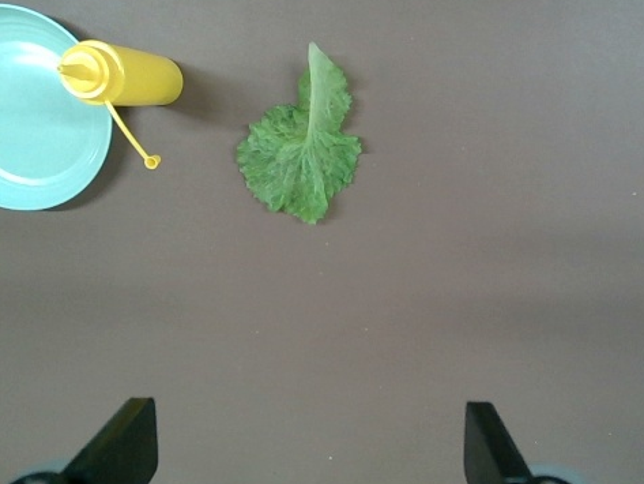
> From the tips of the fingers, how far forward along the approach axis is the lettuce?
0.372 metres
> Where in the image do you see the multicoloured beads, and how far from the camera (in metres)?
I can't tell, because I don't see any multicoloured beads.
